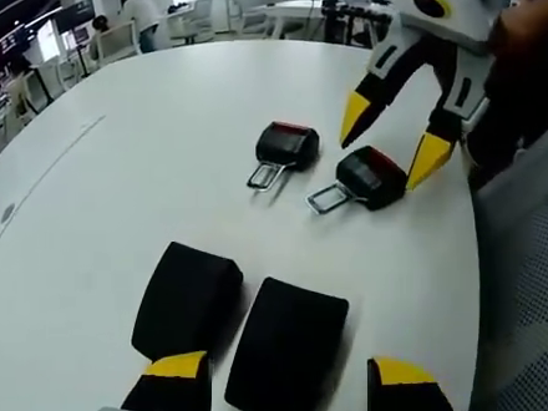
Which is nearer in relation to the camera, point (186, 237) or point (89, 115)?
point (186, 237)

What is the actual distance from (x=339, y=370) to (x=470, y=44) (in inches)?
9.60

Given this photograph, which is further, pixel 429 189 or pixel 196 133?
pixel 196 133

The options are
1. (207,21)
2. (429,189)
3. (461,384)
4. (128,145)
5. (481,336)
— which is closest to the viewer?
(461,384)

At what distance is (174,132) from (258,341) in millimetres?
269

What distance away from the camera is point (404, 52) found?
0.567 feet

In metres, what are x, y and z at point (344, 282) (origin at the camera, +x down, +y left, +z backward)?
(0.051, -0.047, -0.169)

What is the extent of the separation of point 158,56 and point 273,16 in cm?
153.2

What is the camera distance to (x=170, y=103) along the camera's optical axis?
0.362 m

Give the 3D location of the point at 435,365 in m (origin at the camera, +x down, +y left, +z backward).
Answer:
(0.100, -0.103, -0.123)

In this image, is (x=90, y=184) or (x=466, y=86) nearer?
(x=466, y=86)

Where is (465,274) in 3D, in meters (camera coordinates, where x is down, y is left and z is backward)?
(0.050, -0.148, -0.161)

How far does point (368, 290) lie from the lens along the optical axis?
0.163 m

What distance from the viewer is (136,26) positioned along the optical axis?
6.436ft

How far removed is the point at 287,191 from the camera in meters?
0.226

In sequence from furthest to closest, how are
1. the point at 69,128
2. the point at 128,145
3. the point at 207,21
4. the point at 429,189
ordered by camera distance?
the point at 207,21 → the point at 69,128 → the point at 128,145 → the point at 429,189

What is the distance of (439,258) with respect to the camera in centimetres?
17.3

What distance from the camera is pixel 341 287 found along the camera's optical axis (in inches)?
6.55

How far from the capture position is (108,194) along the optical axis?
0.243 m

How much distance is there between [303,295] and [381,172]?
12.5cm

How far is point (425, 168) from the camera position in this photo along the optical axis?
17.1 centimetres

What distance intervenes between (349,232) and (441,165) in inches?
3.53

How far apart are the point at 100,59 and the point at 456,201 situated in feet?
9.065
